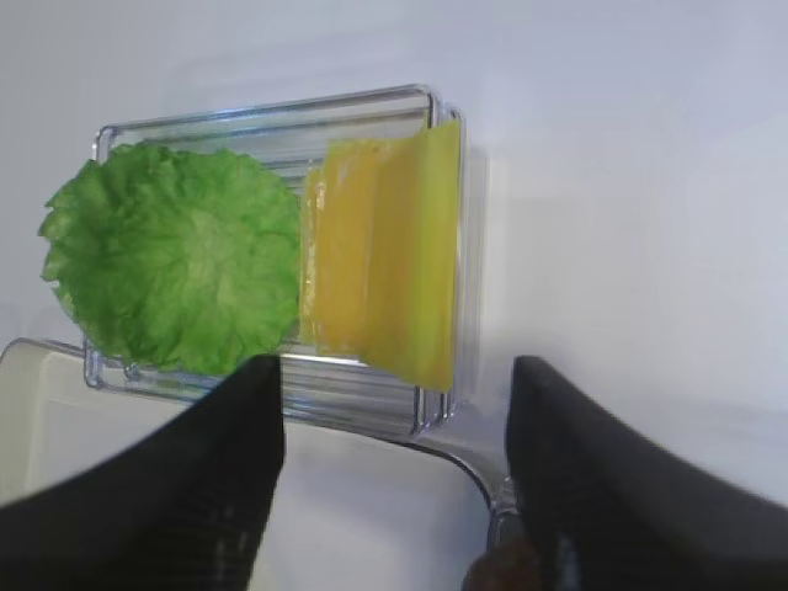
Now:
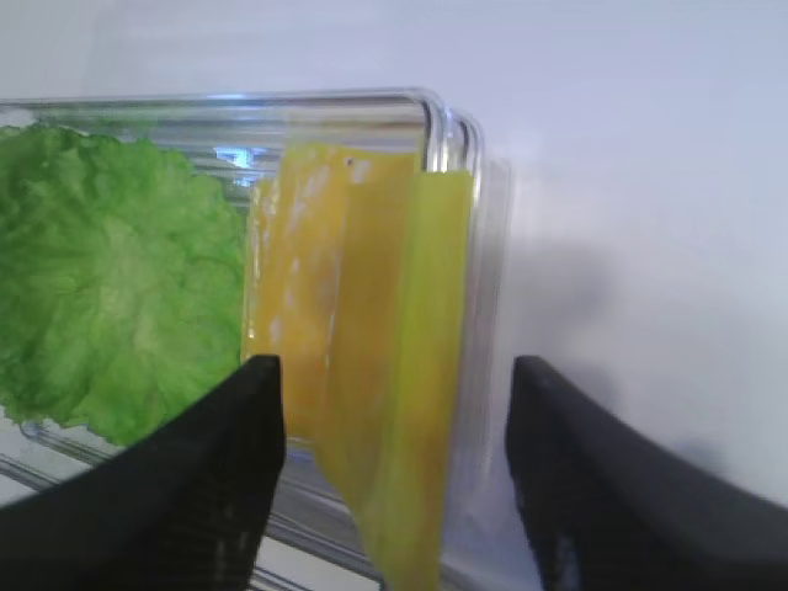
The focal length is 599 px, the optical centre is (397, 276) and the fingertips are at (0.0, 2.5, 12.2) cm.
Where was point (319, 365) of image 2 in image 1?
[361, 293]
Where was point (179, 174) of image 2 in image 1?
[248, 172]
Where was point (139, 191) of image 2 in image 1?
[218, 188]
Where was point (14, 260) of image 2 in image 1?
[128, 240]
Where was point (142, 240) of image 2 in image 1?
[220, 223]
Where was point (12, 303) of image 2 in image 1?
[126, 272]
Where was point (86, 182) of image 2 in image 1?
[177, 185]
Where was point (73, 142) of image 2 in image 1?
[168, 155]
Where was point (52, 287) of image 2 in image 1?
[153, 261]
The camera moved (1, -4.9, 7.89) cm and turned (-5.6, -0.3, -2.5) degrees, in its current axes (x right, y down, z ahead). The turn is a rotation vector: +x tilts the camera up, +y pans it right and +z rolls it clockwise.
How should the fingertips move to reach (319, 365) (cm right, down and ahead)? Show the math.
Match in image 1: (361, 293)
Lens distortion: small
Corrected for the turn = (361, 293) rotated by (5.6, 0.3, 2.5) degrees = (365, 233)
Shift in y = 233 − 365 = -132 px
Pixels from centre = 233 − 276 = -43 px
Depth = (focal length × move down − pixels from centre × move ahead) / shift = (599 × (-4.9) − (-43) × 7.89) / (-132) = (-2935.1 − (-339.27)) / (-132) = -2595.83 / (-132) = 19.7 cm
Right of the camera = (x − centre x) × depth / focal length = (319 − 397) × 19.7 / 599 = -2.6 cm
Down from the camera = (y − centre y) × depth / focal length = (365 − 276) × 19.7 / 599 = 2.9 cm
From the fingertips = (right, down, depth) − fingertips = (-2.6, 2.9, 19.7) − (0.0, 2.5, 12.2) = (-2.6, 0.4, 7.5) cm
Between the fingers? no
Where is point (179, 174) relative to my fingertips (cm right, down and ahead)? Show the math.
Match in image 1: (248, 172)
Lens distortion: small
Corrected for the turn = (248, 172) rotated by (5.6, 0.3, 2.5) degrees = (254, 104)
Shift in x = 254 − 179 = 75 px
Pixels from centre = 254 − 397 = -143 px
Depth = (focal length × move right − pixels from centre × move ahead) / shift = (599 × 1 − (-143) × 7.89) / 75 = (599 − (-1128.27)) / 75 = 1727.27 / 75 = 23.0 cm
Right of the camera = (x − centre x) × depth / focal length = (179 − 397) × 23.0 / 599 = -8.4 cm
Down from the camera = (y − centre y) × depth / focal length = (174 − 276) × 23.0 / 599 = -3.9 cm
From the fingertips = (right, down, depth) − fingertips = (-8.4, -3.9, 23.0) − (0.0, 2.5, 12.2) = (-8.4, -6.4, 10.8) cm
Between the fingers? no
